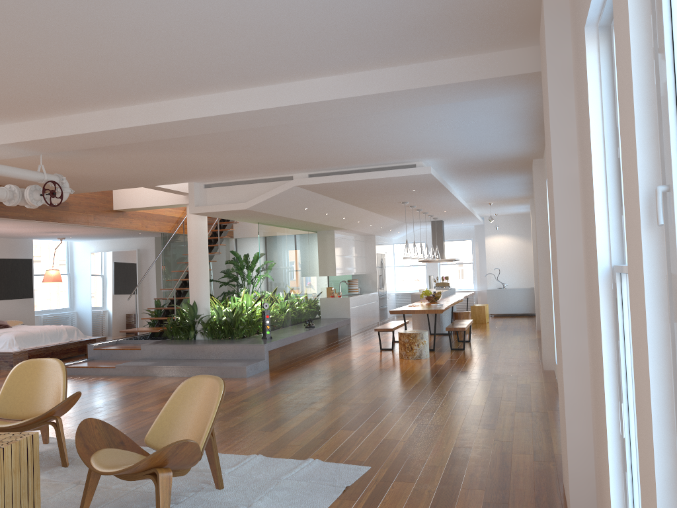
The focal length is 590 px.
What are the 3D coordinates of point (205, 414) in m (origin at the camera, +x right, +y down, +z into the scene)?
(-0.80, 0.97, 3.54)

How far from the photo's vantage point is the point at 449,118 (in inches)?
208

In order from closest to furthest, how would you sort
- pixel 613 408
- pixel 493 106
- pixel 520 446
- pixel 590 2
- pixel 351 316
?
pixel 590 2
pixel 613 408
pixel 520 446
pixel 493 106
pixel 351 316

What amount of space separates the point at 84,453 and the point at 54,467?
4.27 ft

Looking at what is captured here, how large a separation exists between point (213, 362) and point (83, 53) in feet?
17.9

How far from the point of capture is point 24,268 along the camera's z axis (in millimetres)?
12535

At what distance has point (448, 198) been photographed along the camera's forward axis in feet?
32.6

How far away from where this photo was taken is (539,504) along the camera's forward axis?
3.32 m

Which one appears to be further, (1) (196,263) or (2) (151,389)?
(1) (196,263)

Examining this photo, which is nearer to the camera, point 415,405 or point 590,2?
point 590,2

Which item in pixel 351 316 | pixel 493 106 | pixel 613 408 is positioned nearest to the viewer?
pixel 613 408

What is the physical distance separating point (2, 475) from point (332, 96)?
10.3 feet

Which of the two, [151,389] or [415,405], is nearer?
[415,405]

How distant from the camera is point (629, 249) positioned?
165 cm

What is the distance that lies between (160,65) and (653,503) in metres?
3.69

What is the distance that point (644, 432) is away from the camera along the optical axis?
1566mm

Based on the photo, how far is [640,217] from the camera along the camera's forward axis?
1480 millimetres

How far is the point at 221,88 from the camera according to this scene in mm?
4487

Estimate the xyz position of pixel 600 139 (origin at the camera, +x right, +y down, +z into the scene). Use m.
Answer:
(1.08, -0.47, 2.41)

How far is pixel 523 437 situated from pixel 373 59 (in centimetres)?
309

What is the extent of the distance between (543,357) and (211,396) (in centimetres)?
519

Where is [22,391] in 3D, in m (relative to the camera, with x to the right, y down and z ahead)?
(-2.58, 1.13, 4.79)

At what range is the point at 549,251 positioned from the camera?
23.6ft
